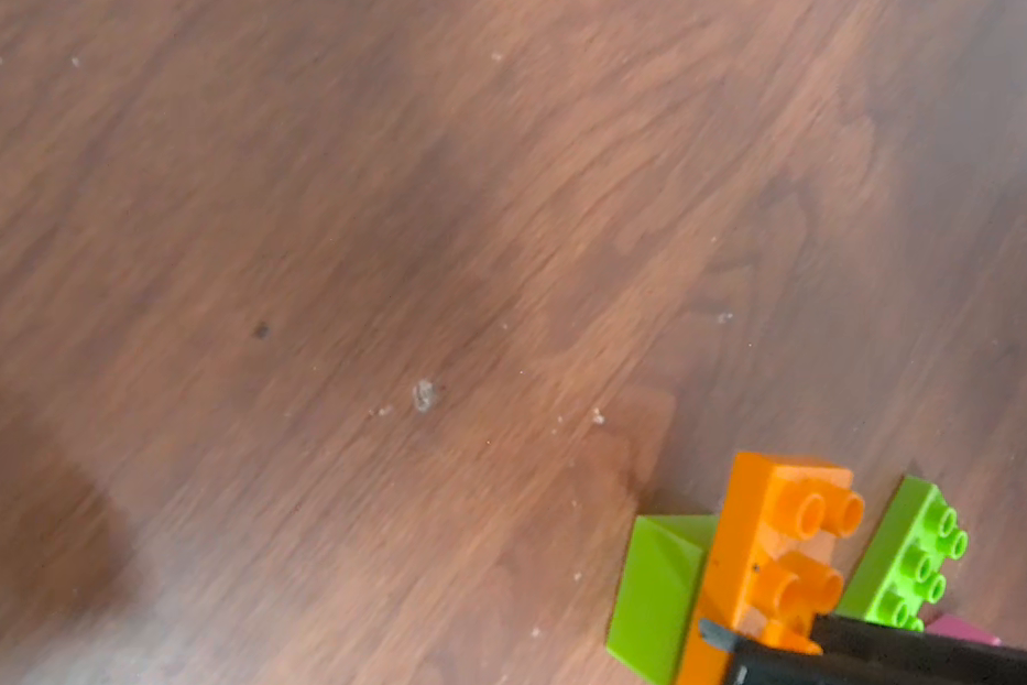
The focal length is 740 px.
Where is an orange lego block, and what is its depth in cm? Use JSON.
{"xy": [767, 588], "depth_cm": 14.9}
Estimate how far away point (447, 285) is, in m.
0.134
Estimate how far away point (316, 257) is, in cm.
11.9
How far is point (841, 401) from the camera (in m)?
0.215
